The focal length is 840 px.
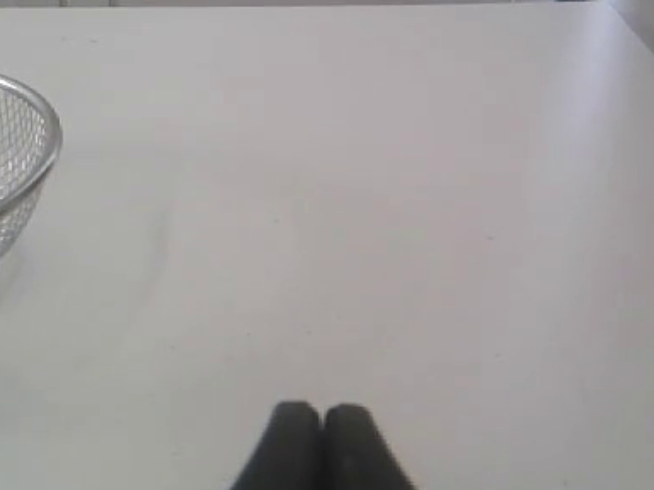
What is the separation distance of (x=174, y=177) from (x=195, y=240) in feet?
0.199

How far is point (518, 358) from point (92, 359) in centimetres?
17.8

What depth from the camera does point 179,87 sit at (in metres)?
0.553

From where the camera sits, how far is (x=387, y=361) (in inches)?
13.81

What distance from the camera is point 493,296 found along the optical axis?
38.6 cm

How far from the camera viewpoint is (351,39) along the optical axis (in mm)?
618

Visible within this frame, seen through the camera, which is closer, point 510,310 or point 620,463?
point 620,463

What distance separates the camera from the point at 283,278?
39.4 cm

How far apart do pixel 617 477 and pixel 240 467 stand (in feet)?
0.446

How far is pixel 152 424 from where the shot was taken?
0.323 meters

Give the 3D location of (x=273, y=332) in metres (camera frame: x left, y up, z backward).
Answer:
(0.023, -0.038, -0.364)

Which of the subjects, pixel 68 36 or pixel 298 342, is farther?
pixel 68 36

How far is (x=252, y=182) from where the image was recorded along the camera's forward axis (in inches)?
18.16

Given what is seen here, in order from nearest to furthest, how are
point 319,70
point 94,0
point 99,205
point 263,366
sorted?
point 263,366 < point 99,205 < point 319,70 < point 94,0

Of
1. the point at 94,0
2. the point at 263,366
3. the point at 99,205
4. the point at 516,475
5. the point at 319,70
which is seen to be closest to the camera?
the point at 516,475

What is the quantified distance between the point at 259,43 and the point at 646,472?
16.31 inches

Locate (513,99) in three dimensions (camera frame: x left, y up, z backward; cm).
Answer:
(-12.0, 9.4, -54.3)

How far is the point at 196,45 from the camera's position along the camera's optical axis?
0.608m

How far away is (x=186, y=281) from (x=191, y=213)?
56 mm

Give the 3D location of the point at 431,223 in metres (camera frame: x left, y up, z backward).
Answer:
(-0.054, 0.011, -0.432)

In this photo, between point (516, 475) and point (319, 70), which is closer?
point (516, 475)

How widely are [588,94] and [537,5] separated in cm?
15.6

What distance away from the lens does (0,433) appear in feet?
1.046
